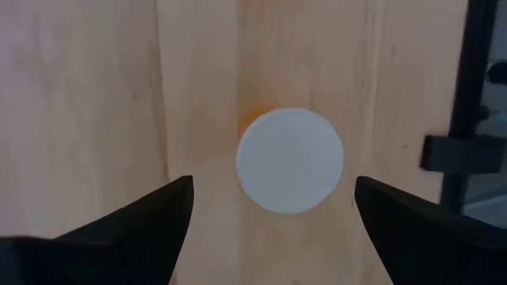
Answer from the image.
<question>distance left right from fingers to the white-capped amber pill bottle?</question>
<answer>0.5 cm to the right</answer>
